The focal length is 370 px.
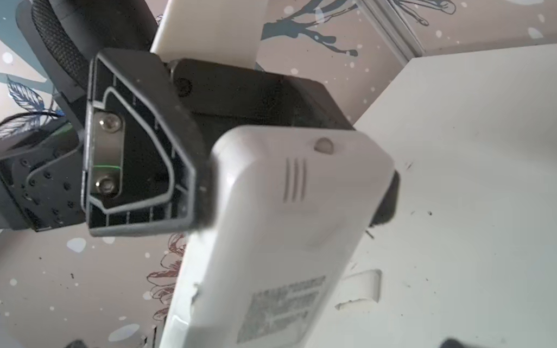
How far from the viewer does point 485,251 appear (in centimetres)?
34.9

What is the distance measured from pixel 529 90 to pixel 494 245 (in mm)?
205

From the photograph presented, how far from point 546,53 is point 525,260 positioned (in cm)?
28.2

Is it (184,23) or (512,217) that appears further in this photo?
(512,217)

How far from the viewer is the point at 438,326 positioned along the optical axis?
33.6 cm

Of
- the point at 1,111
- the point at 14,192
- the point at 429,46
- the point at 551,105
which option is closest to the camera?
the point at 14,192

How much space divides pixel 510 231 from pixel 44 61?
0.390 m

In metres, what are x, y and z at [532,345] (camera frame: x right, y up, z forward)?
(0.180, -0.113, 0.276)

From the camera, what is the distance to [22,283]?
711 mm

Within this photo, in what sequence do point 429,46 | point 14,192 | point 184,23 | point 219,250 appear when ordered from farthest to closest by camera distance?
point 429,46 > point 14,192 > point 184,23 > point 219,250

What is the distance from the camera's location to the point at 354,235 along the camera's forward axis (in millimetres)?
106

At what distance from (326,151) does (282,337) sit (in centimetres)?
6.1

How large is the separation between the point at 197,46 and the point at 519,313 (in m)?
0.300

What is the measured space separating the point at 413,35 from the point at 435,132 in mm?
314

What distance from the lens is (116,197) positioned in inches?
5.15

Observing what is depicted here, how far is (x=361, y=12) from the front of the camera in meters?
0.750

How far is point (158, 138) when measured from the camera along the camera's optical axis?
0.098 meters

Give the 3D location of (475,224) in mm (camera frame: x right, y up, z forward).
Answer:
(195, -46, 376)

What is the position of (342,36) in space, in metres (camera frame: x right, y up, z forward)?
(0.133, 0.270, 0.753)

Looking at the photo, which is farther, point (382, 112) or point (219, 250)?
point (382, 112)

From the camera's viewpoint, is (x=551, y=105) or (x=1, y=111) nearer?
(x=551, y=105)

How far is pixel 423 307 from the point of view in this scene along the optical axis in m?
0.359

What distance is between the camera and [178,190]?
0.090m
